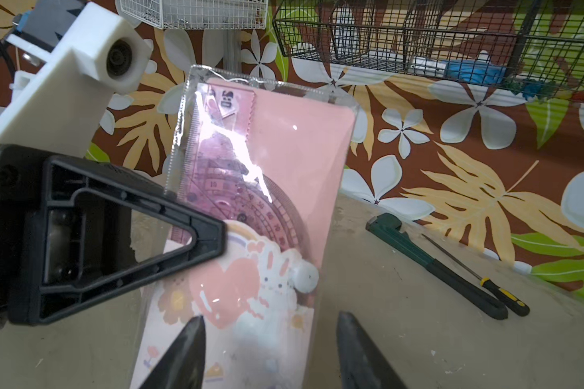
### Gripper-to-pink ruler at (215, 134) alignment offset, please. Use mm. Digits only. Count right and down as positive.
(-27, -47)

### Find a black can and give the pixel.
No black can in this image

